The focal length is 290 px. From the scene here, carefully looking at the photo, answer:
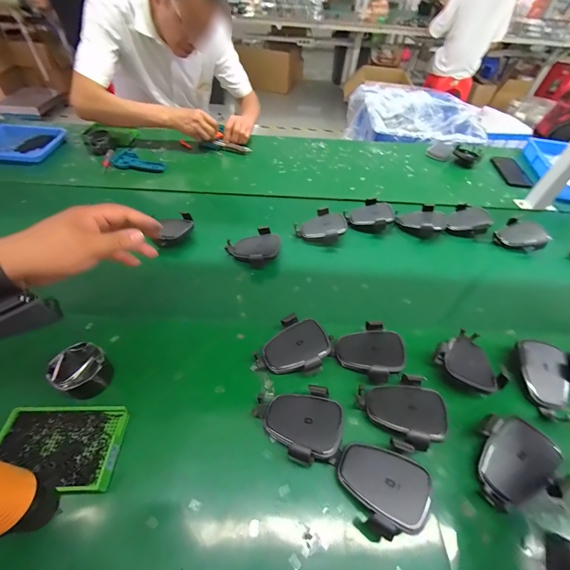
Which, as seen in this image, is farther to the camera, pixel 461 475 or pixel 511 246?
pixel 511 246

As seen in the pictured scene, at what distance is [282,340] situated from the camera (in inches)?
17.99

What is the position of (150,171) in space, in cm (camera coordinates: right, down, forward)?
(-38.1, -32.2, 81.2)

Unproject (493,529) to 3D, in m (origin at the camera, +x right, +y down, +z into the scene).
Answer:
(0.240, 0.281, 0.329)

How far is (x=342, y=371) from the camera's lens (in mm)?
451

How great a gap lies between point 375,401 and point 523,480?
0.619ft

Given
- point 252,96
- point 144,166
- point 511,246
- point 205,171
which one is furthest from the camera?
point 252,96

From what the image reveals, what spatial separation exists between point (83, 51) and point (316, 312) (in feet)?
3.35

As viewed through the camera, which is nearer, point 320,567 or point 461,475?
point 320,567

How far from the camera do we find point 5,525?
167mm

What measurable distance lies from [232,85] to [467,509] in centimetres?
138.0

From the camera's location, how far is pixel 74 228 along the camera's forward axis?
28.8cm

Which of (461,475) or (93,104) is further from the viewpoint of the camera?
(93,104)

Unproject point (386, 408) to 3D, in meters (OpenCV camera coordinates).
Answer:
(0.140, 0.171, 0.398)

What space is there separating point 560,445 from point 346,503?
315 millimetres

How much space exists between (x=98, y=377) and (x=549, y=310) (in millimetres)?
824

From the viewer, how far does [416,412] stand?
38.6 centimetres

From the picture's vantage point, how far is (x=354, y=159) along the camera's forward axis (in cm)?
91.8

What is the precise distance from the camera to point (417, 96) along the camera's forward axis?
1.44 meters

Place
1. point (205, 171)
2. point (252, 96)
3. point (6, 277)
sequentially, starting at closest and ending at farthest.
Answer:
1. point (6, 277)
2. point (205, 171)
3. point (252, 96)

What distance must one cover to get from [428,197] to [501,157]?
399mm

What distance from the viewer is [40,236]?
0.934 ft

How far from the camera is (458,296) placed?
59.8 cm
